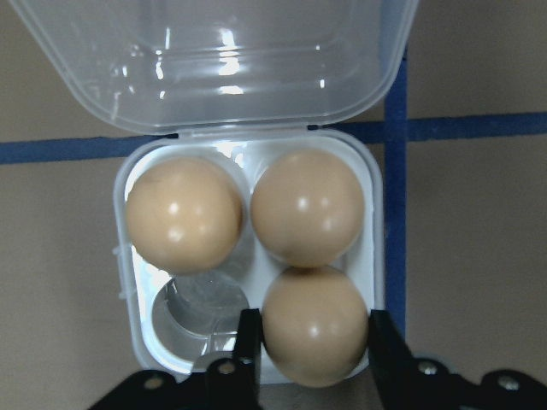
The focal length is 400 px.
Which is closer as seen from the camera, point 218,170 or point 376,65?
point 218,170

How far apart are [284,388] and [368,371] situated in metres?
0.045

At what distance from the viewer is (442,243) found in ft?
0.629

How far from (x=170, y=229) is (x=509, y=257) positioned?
16.3 centimetres

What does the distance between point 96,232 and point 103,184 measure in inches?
0.94

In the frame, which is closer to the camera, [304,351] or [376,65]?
[304,351]

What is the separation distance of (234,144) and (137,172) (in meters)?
0.038

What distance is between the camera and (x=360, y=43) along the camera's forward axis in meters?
0.173

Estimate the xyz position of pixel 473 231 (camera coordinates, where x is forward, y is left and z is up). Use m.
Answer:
(0.191, -0.095, -0.013)

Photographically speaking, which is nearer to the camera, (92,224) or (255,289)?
(255,289)

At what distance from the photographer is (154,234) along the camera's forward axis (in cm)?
12.7

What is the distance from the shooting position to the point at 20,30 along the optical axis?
0.173 m

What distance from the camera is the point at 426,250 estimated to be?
0.631 feet

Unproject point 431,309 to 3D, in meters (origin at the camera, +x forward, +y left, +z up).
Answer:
(0.198, -0.077, -0.052)

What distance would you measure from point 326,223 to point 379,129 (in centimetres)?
7.3

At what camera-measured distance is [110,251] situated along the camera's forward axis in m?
0.192

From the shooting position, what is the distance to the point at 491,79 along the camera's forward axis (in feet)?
0.584

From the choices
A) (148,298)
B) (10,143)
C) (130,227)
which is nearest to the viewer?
(130,227)

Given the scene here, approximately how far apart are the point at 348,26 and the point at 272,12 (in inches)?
1.32

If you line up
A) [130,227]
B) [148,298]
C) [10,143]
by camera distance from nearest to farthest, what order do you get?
[130,227]
[148,298]
[10,143]

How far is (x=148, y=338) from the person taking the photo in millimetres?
165

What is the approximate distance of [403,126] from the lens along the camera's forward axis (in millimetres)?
181

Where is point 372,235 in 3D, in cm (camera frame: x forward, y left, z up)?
(15.8, -3.8, -1.2)
